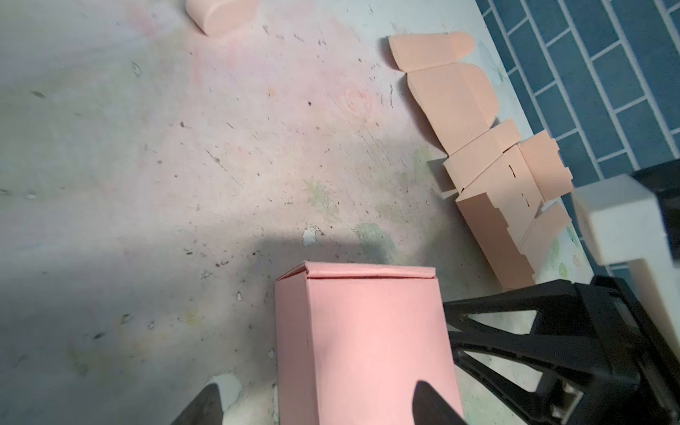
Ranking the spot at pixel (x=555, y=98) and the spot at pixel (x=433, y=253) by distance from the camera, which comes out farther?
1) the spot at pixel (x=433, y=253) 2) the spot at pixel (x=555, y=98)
2
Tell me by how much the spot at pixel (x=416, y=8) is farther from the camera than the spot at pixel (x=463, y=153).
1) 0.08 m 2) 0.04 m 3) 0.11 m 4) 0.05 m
4
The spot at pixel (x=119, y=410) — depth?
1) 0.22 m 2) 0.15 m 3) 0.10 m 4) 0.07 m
3
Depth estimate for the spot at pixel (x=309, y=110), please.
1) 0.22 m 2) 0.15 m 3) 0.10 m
1
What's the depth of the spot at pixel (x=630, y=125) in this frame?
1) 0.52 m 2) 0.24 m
1
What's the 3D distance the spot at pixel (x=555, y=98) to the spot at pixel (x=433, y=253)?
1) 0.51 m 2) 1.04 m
1
